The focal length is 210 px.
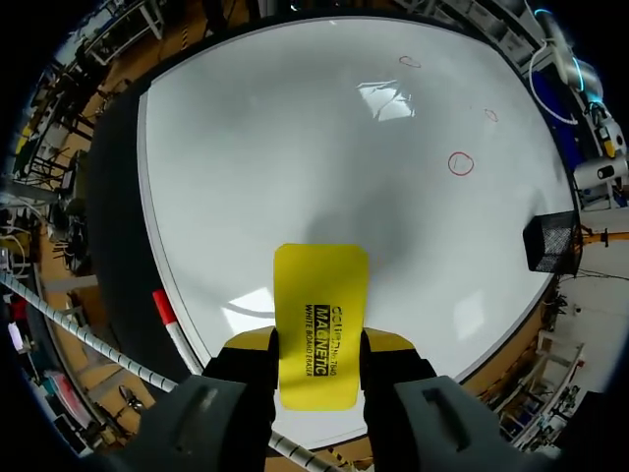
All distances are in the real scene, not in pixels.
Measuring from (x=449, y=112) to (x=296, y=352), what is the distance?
30.6 cm

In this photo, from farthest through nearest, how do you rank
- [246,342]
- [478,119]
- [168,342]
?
[478,119]
[168,342]
[246,342]

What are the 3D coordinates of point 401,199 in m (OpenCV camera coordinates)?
(0.078, -0.040, 0.185)

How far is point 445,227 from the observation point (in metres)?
0.187

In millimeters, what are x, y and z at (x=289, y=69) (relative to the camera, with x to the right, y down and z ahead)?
(-36, -205, 183)

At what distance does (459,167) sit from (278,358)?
254 millimetres

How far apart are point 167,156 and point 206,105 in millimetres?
74

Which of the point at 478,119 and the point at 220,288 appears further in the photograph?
the point at 478,119

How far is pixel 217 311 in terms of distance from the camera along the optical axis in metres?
0.171

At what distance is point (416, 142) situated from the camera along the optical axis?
18.8 centimetres

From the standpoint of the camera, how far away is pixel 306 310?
94mm

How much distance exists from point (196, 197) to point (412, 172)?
8.49 inches

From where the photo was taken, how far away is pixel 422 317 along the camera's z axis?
18.3cm

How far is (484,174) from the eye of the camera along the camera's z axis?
7.62 inches

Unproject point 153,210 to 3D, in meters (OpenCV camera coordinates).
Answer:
(-0.179, -0.032, 0.170)

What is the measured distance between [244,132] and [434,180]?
203 mm

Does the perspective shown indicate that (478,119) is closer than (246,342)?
No

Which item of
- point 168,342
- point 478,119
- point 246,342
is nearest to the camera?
point 246,342

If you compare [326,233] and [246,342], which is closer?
[246,342]

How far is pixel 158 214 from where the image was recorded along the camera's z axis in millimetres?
170

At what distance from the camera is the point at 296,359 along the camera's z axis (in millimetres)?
91

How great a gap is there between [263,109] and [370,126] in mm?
112

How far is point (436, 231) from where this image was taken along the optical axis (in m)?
0.186
